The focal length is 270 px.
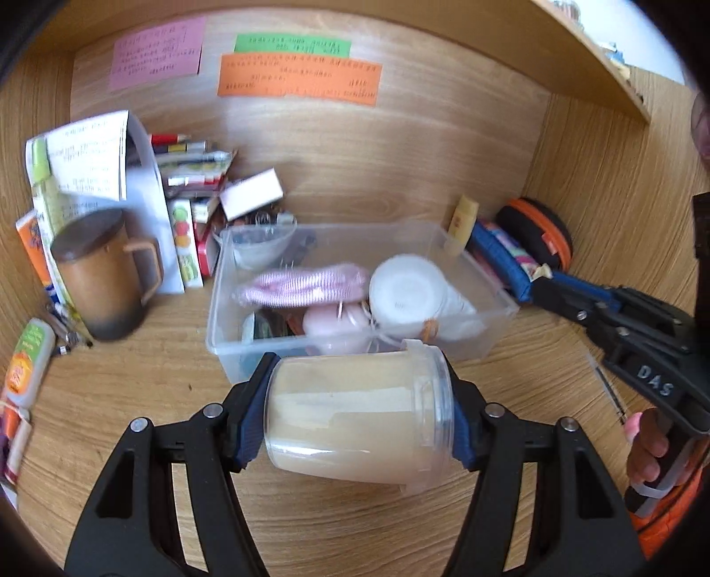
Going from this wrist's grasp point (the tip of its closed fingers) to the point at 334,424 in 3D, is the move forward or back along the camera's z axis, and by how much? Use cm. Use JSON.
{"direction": "back", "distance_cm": 4.8}

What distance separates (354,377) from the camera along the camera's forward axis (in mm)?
94

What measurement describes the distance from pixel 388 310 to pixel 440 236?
0.539 ft

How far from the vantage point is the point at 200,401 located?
0.186m

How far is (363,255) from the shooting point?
33.1cm

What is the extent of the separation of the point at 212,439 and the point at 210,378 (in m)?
0.172

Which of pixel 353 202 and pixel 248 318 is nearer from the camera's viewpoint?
pixel 248 318

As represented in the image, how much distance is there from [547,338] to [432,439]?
1.124 ft

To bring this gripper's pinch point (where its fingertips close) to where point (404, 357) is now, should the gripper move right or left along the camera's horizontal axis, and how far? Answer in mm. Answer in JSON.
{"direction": "right", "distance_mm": 18}

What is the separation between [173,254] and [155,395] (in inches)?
5.95

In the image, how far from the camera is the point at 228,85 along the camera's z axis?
0.246 meters

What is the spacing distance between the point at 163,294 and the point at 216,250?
0.289 ft

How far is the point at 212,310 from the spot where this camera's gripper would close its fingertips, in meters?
0.108

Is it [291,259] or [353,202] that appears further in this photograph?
[353,202]

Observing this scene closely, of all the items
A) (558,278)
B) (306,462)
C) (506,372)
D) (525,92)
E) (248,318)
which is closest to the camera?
(306,462)

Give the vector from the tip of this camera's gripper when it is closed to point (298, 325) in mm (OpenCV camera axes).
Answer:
(-49, -2, 101)

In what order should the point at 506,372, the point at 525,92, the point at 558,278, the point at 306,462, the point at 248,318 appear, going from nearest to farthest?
the point at 306,462
the point at 558,278
the point at 248,318
the point at 506,372
the point at 525,92

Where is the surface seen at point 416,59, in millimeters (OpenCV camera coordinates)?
(84, -312, 270)

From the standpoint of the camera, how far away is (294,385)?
0.094 metres

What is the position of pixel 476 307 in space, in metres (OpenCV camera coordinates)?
(0.132, 0.022, 0.275)

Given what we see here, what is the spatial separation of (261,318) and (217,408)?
0.147 m

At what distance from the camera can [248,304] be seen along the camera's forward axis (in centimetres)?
23.1

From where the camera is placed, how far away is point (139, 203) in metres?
0.199

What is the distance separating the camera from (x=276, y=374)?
9.9 centimetres

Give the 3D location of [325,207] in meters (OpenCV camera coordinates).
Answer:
(-0.044, -0.119, 0.389)

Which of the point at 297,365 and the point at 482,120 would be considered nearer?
the point at 297,365

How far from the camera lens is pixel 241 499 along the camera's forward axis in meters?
0.133
